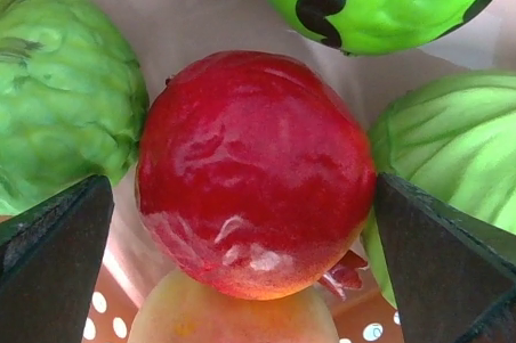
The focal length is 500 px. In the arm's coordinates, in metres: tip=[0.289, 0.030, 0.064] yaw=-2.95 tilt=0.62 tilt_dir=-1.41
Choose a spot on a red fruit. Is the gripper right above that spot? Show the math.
Red fruit: pixel (255, 177)
Spot straight below the gripper: (241, 186)
Offset right in the picture ~ 0.003 m
Offset up in the picture ~ 0.011 m
Picture right, in the arm's axes = (cos(yaw), sin(yaw)) = (cos(-2.95), sin(-2.95)) = (-0.982, -0.190)
Picture up, in the arm's axes = (-sin(yaw), cos(yaw)) = (0.190, -0.982)
Move = offset right * picture right + offset up * picture up = 0.003 * (-0.982, -0.190) + 0.011 * (0.190, -0.982) = (-0.001, -0.011) m
Target = tip + move = (0.289, 0.030) + (-0.001, -0.011) = (0.288, 0.019) m
Distance to move = sqrt((-0.001)**2 + (-0.011)**2) = 0.011 m
Lined up (within 0.02 m)? 0.011 < 0.02, so yes
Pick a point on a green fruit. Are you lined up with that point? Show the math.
Green fruit: pixel (29, 97)
Spot straight below the gripper: (241, 186)
Offset right in the picture ~ -0.055 m
Offset up in the picture ~ 0.031 m
Picture right, in the arm's axes = (cos(yaw), sin(yaw)) = (cos(-2.95), sin(-2.95)) = (-0.982, -0.190)
Picture up, in the arm's axes = (-sin(yaw), cos(yaw)) = (0.190, -0.982)
Move = offset right * picture right + offset up * picture up = -0.055 * (-0.982, -0.190) + 0.031 * (0.190, -0.982) = (0.060, -0.020) m
Target = tip + move = (0.289, 0.030) + (0.060, -0.020) = (0.349, 0.010) m
Distance to move = sqrt(0.060**2 + (-0.020)**2) = 0.063 m
Lined up (within 0.02 m)? 0.063 >= 0.02, so no
